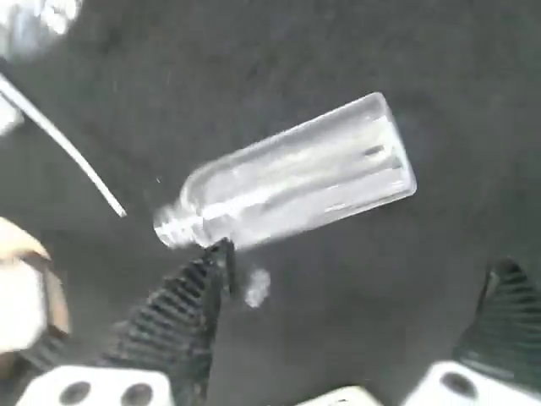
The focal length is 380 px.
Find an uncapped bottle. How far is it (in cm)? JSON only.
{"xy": [287, 172], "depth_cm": 18.6}
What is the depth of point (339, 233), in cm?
19.8
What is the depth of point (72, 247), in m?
0.216
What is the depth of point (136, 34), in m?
0.162
